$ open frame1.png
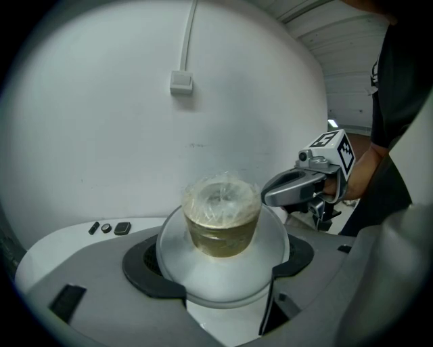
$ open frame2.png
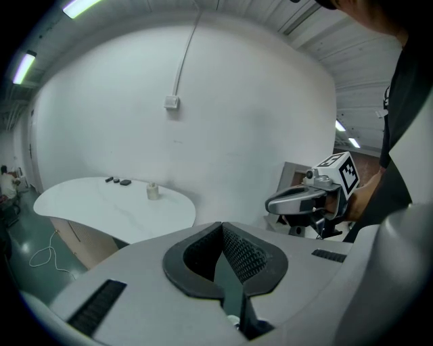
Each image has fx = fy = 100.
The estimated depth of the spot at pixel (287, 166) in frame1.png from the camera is 76 cm.
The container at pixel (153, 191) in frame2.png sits 52 cm from the camera.
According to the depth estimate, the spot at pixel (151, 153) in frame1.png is 38 cm from the camera.
